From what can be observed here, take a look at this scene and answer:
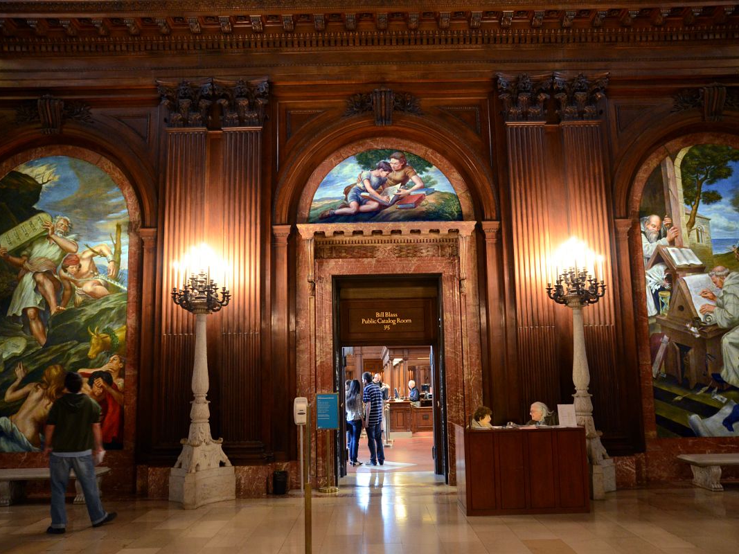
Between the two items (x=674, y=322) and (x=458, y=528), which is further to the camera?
(x=674, y=322)

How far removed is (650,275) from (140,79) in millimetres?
9320

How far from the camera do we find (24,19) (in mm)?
10664

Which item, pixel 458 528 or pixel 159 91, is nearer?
pixel 458 528

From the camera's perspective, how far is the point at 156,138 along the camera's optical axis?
11270mm

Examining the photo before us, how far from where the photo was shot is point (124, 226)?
36.9 ft

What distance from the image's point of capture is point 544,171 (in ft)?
35.5

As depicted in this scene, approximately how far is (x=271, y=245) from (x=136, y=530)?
504 centimetres

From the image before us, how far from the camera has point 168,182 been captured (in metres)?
10.8

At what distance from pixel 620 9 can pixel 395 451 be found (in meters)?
10.7

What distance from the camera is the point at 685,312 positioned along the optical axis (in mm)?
10742

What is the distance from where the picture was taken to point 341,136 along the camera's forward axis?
37.2 feet

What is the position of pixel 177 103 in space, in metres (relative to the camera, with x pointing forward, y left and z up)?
(10.98, 3.25, 2.94)

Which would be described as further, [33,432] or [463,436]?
[33,432]

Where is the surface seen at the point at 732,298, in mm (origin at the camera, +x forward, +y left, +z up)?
(10785, -6122, -368)

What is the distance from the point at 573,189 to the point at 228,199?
577cm

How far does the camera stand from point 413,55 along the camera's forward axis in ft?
36.7

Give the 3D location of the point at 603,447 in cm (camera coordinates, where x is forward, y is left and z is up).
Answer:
(961, -351, -255)

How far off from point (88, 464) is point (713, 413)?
9374mm

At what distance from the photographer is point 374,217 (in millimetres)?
11258

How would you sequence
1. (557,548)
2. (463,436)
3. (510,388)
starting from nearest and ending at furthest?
(557,548) → (463,436) → (510,388)

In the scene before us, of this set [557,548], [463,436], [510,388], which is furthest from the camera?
[510,388]

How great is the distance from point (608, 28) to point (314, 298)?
6872 mm
